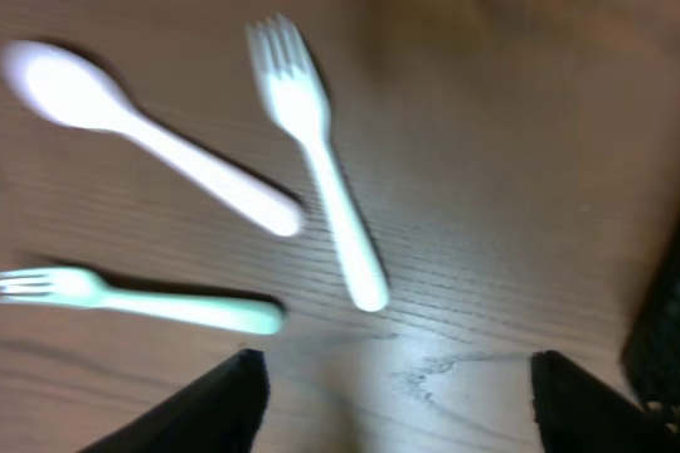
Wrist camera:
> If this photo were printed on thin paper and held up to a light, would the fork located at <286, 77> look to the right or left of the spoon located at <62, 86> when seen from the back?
left
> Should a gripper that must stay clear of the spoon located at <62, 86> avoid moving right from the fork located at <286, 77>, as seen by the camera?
no
